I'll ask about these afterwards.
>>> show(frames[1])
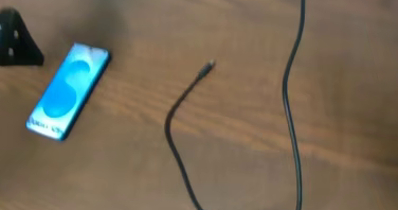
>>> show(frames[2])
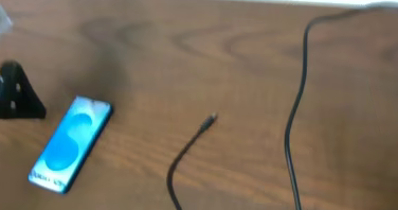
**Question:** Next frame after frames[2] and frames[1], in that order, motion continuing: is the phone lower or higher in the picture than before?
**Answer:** higher

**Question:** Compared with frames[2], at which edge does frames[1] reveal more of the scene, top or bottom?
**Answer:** bottom

